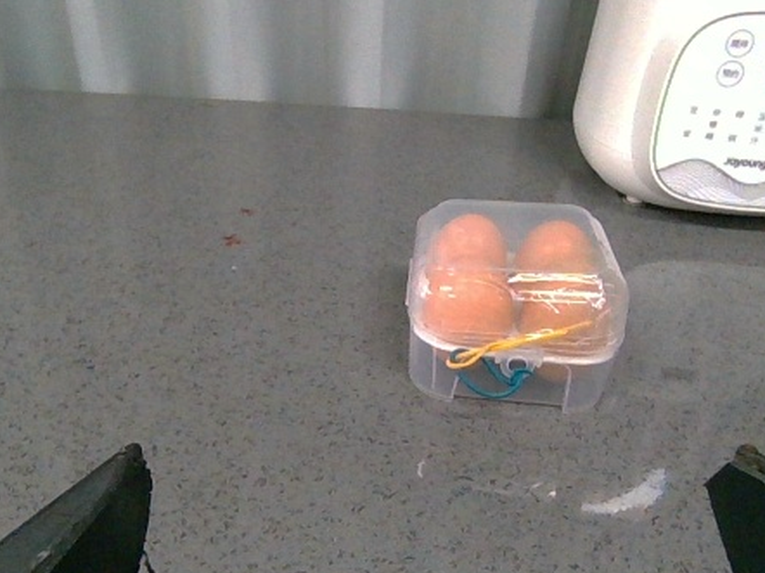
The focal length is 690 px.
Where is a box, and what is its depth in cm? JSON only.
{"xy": [518, 289], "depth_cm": 31.7}
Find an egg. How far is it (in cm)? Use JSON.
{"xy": [471, 241], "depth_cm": 34.6}
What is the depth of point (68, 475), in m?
0.278
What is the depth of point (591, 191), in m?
0.569
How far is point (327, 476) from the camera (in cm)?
28.6
